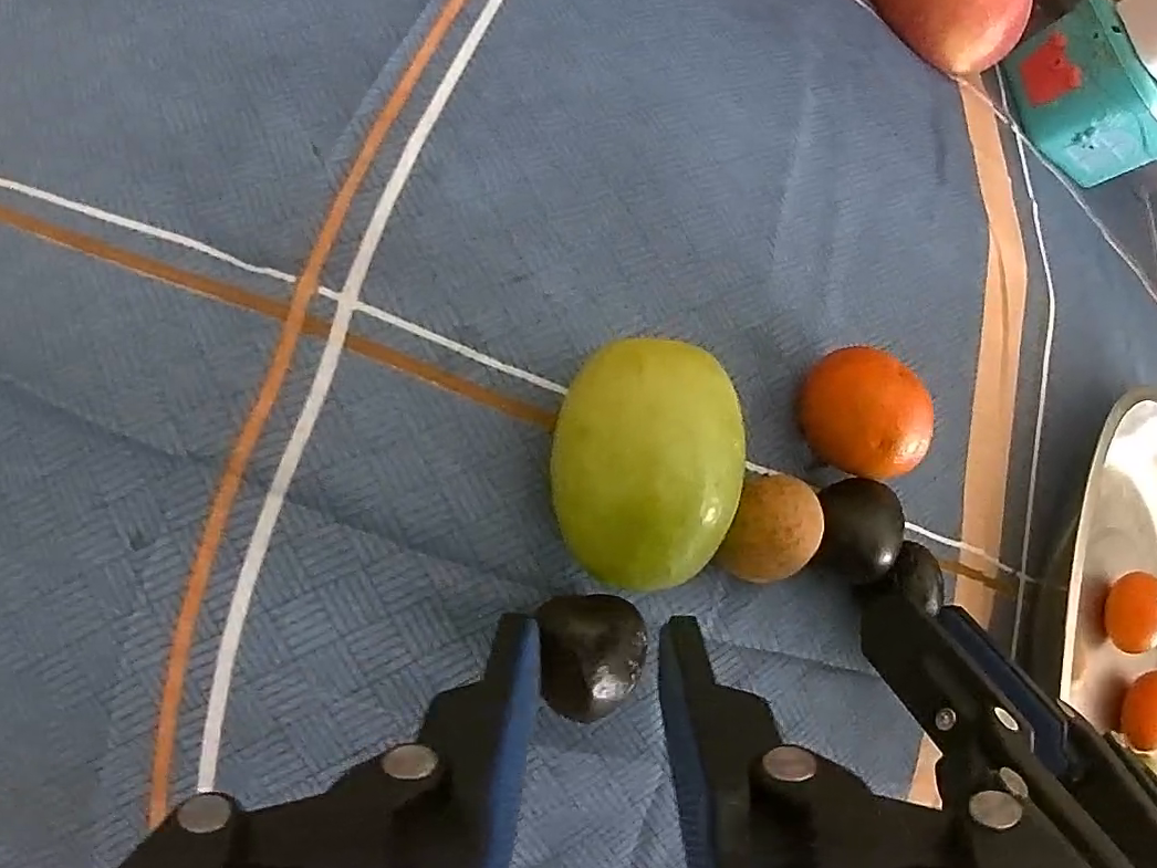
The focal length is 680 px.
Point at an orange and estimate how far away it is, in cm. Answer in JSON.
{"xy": [865, 411], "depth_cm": 15.6}
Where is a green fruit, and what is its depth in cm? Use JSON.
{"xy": [649, 431], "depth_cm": 12.3}
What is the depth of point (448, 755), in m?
0.082
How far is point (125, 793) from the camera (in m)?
0.101
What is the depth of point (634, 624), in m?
0.135
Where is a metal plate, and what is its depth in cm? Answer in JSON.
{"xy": [1147, 512], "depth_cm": 26.4}
